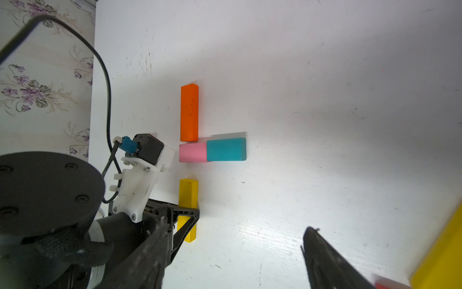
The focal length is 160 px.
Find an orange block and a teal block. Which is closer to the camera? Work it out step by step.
Orange block: pixel (190, 90), depth ≈ 26.3 cm
Teal block: pixel (223, 149), depth ≈ 22.5 cm
Compare the depths: 22.5 < 26.3
Closer: teal block
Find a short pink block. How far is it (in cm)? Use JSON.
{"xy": [193, 152], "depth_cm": 25.2}
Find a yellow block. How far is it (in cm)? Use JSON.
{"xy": [188, 185], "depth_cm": 25.8}
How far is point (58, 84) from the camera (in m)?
0.48
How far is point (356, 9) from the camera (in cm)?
16.9
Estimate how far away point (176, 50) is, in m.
0.30
